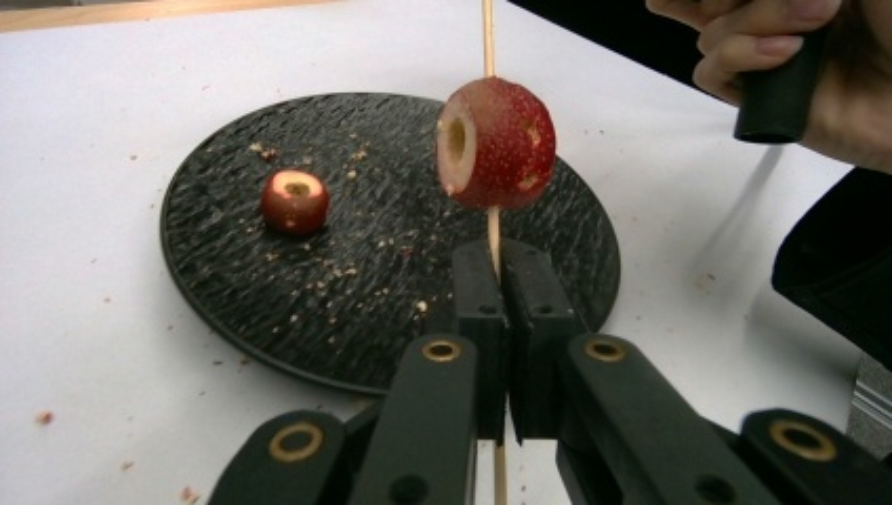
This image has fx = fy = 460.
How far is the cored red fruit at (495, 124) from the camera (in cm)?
8.7
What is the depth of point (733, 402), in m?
0.196
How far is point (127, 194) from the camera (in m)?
0.219
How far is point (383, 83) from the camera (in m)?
0.354
